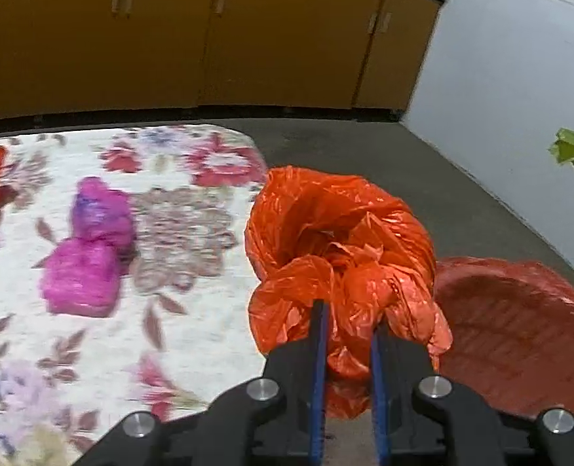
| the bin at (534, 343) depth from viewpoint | 1.3 ft |
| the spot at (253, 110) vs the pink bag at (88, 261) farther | the spot at (253, 110) |
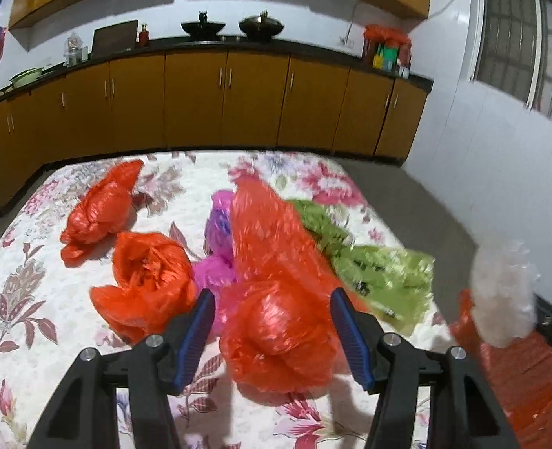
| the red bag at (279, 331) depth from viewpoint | 0.3 ft |
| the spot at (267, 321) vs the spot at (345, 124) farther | the spot at (345, 124) |
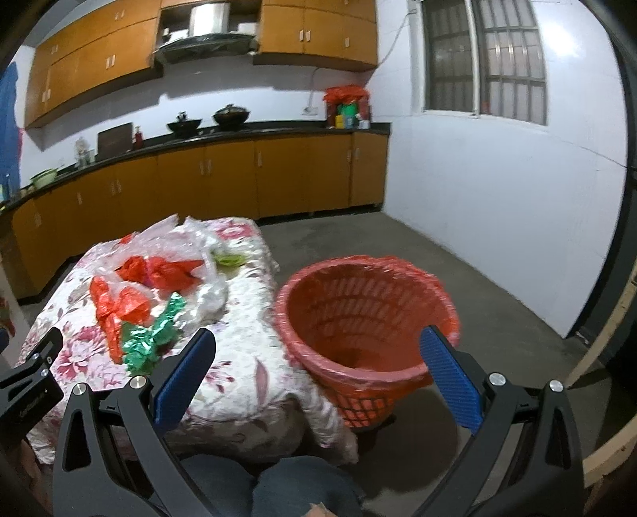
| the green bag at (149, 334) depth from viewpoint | 0.8 ft |
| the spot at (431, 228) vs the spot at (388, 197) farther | the spot at (388, 197) |
